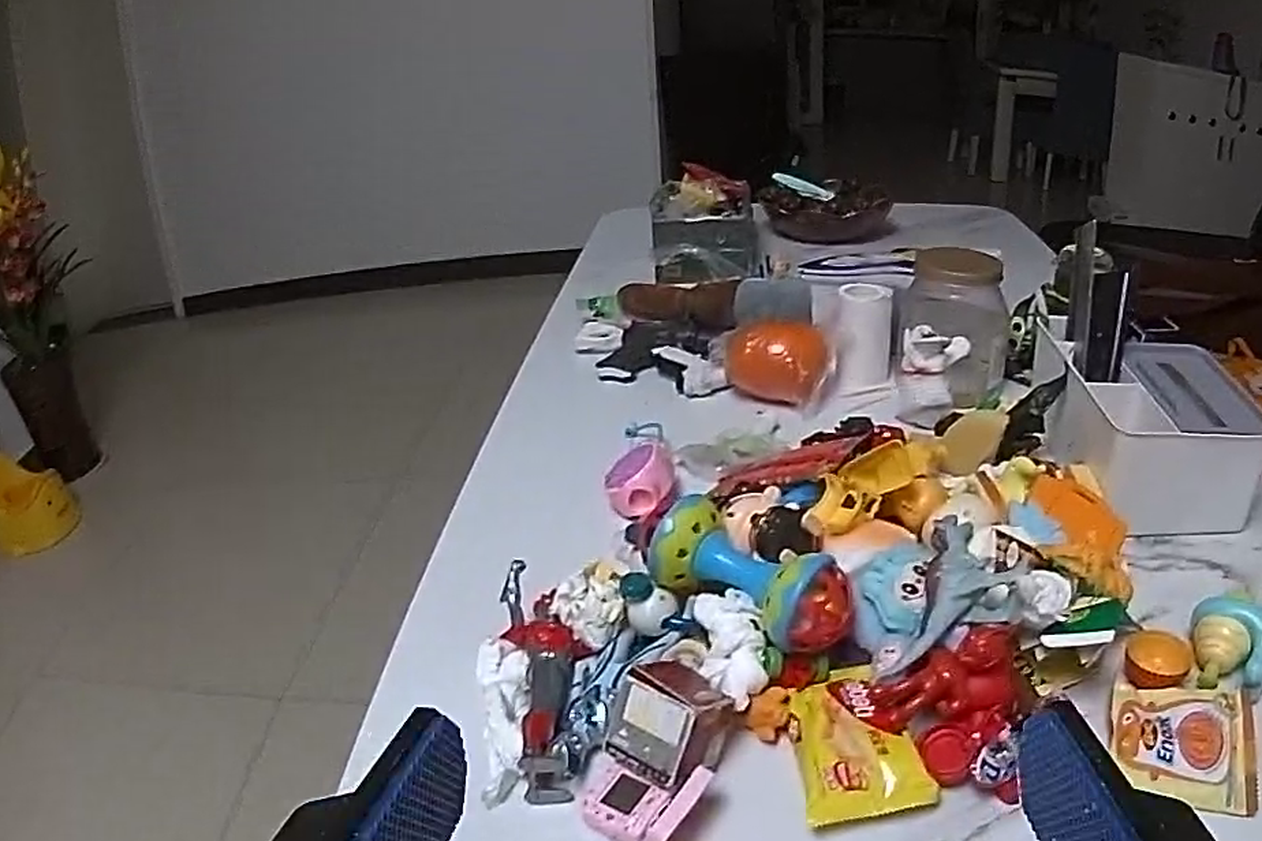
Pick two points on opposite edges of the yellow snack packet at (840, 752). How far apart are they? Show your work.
Real size ≈ 6.8 cm
Edge pixels: (797, 761), (910, 738)
Size in pixels = √((910 − 797)² + (761 − 738)²) = 115 px
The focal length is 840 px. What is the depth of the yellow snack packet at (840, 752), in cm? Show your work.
Distance from the camera = focal length × real size ÷ size in pixels = 840 × 6.8 ÷ 115 = 49.7 cm
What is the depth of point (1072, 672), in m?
0.538
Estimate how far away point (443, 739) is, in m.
0.111
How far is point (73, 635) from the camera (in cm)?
157.2
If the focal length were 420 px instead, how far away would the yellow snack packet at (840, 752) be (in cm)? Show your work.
Distance from the camera = focal length × real size ÷ size in pixels = 420 × 6.8 ÷ 115 = 24.8 cm
